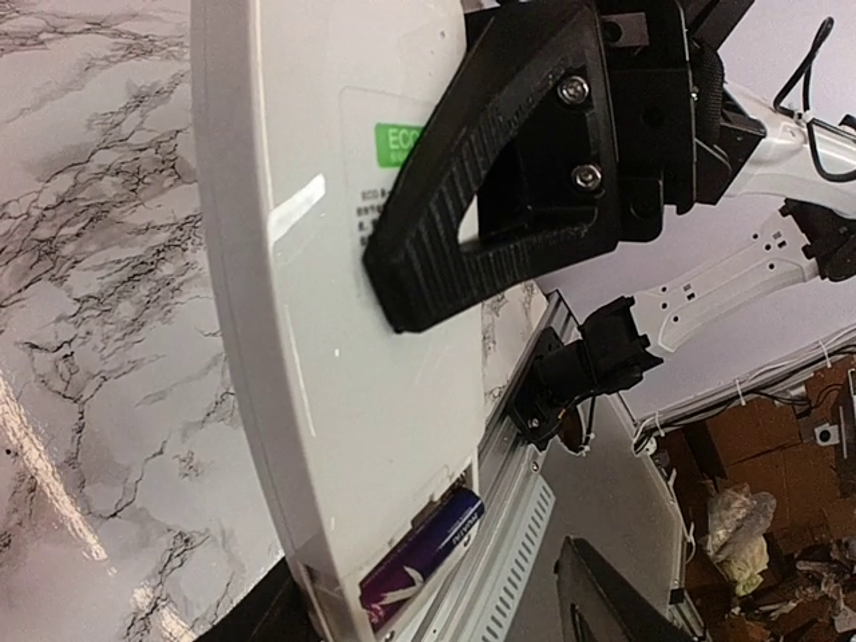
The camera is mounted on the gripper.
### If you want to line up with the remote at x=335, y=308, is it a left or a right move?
left

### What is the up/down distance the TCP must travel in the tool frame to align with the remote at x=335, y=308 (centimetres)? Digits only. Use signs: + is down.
-6.5

